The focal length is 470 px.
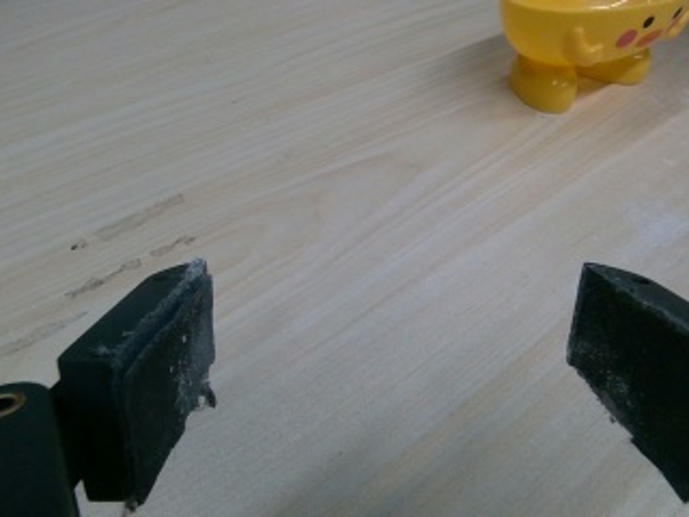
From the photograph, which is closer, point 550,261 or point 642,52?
point 550,261

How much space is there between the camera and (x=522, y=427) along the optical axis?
0.16 m

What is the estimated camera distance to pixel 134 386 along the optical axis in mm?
66

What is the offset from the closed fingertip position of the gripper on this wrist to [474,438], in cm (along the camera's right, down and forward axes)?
(3.2, 5.2, 4.1)

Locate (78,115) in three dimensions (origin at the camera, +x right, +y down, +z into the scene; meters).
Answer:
(-0.150, -0.081, 0.264)

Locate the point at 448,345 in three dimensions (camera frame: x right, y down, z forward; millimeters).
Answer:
(39, 33, 175)

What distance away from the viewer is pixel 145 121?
10.23 inches

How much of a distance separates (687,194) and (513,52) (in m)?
0.14

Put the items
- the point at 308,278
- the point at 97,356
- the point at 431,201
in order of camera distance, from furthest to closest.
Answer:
the point at 431,201 > the point at 308,278 > the point at 97,356

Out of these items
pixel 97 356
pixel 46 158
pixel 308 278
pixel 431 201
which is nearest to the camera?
pixel 97 356

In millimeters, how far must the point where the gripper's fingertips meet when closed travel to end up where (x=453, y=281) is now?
86

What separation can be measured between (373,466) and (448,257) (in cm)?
9.1

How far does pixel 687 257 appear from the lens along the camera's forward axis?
199 mm

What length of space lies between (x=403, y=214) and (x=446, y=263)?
0.108 ft

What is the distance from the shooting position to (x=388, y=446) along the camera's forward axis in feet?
0.50

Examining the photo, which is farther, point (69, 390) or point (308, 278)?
point (308, 278)

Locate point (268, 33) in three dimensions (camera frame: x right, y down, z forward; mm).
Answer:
(-52, -155, 321)

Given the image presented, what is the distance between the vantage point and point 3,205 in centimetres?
22.0

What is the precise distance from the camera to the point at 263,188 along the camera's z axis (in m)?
0.23

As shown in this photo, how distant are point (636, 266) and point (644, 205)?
0.130ft

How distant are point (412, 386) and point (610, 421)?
6.8cm

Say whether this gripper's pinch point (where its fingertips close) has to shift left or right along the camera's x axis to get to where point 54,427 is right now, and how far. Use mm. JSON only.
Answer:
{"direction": "left", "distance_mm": 47}

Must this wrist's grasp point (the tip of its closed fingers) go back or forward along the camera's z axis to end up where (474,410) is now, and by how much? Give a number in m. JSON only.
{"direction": "forward", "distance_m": 0.046}

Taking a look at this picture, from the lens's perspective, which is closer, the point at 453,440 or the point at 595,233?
the point at 453,440

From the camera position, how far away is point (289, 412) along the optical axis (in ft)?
0.52

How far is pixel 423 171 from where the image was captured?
23.3cm
